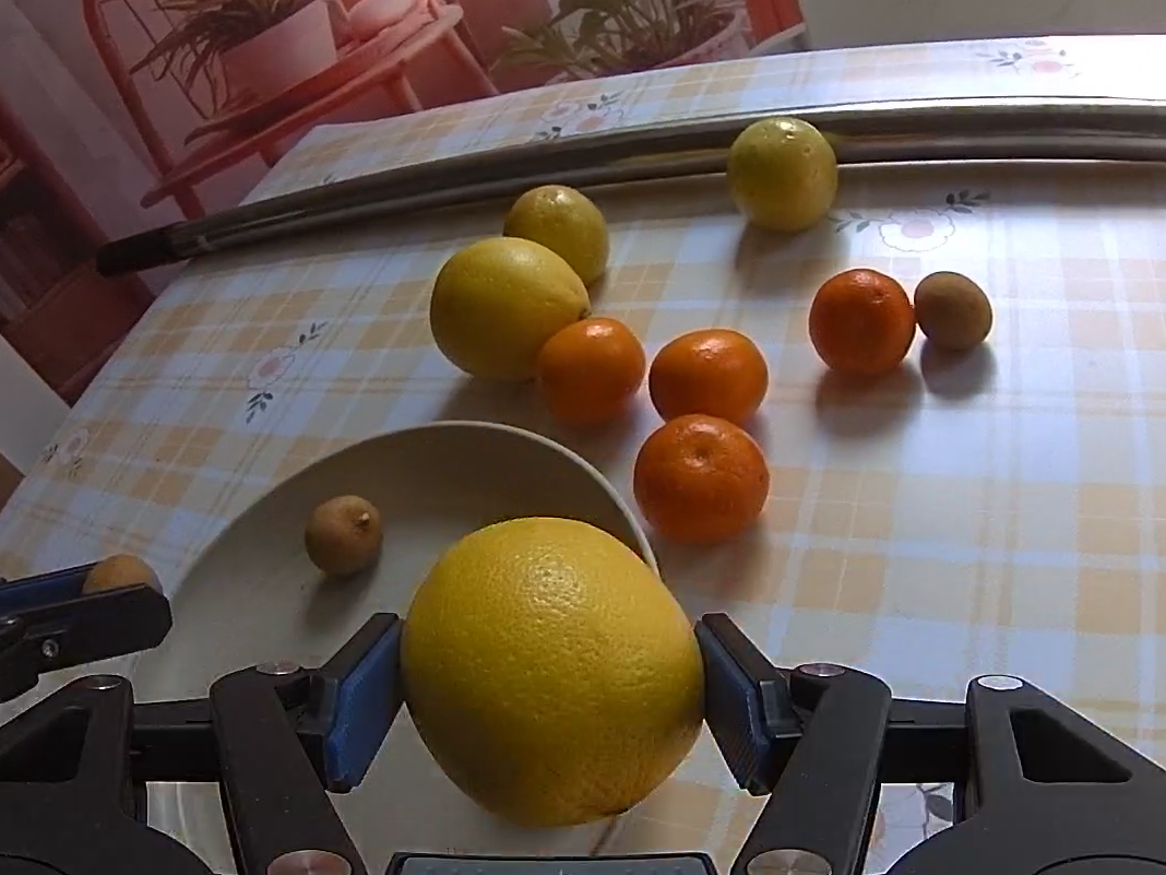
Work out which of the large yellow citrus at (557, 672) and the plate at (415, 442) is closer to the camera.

The large yellow citrus.

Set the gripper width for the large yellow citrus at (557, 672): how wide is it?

0.045 m.

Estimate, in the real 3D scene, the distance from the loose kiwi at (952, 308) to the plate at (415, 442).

0.190 m.

